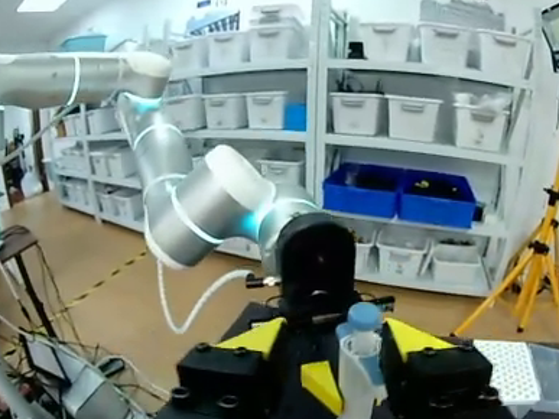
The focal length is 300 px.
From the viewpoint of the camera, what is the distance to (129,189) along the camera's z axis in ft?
9.408

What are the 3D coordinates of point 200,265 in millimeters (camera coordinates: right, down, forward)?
(-607, 410, 2223)

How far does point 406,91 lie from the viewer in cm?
172.1

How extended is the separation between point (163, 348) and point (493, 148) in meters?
2.037

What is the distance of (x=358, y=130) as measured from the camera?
5.213ft

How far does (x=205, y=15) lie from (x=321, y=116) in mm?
1621

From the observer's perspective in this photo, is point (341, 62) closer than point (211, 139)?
Yes

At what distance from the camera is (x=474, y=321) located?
143.2cm

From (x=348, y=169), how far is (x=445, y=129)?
0.705m

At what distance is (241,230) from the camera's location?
1.340 feet

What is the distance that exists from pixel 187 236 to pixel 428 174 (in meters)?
1.887

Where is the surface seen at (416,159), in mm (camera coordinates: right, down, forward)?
(943, -354, 1947)

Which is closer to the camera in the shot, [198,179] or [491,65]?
[198,179]

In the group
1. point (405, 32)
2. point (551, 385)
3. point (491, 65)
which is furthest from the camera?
point (405, 32)

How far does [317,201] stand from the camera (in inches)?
69.68

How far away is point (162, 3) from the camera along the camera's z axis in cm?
238.4

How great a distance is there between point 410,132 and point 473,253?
3.009ft

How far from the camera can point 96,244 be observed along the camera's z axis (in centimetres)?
257.3

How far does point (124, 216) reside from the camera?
278.4cm

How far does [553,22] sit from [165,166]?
1.900 metres

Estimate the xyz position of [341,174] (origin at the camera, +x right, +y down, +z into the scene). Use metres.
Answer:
(0.396, -0.230, 1.927)

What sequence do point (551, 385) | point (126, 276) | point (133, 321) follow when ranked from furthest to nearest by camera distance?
point (126, 276) > point (133, 321) > point (551, 385)

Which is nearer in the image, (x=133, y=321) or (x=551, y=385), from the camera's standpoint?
(x=551, y=385)
